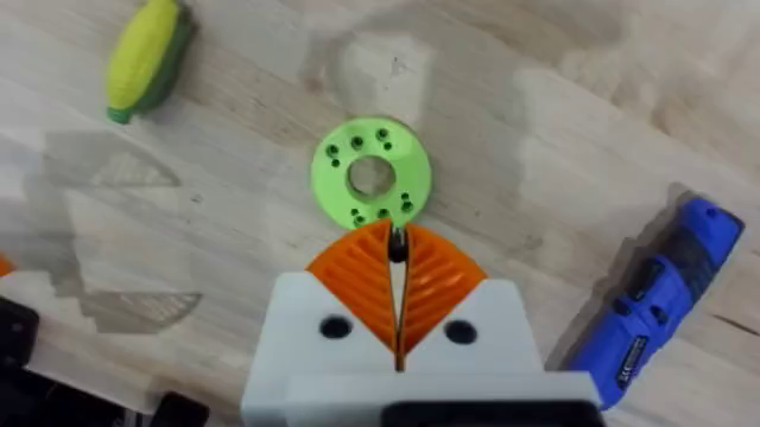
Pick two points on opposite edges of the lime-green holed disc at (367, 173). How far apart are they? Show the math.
Actual size ≈ 8.8 cm
Opposite edges: (311, 173), (430, 173)
Apparent size = 430 - 311 = 119 px
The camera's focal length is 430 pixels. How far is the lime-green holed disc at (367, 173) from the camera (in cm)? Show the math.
Distance = focal length · actual size / apparent size = 430 · 8.8 / 119 = 31.8 cm
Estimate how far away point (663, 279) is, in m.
0.333
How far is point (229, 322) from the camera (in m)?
0.393
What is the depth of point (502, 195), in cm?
34.5
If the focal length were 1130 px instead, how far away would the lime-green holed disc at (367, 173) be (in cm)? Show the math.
Distance = focal length · actual size / apparent size = 1130 · 8.8 / 119 = 83.6 cm
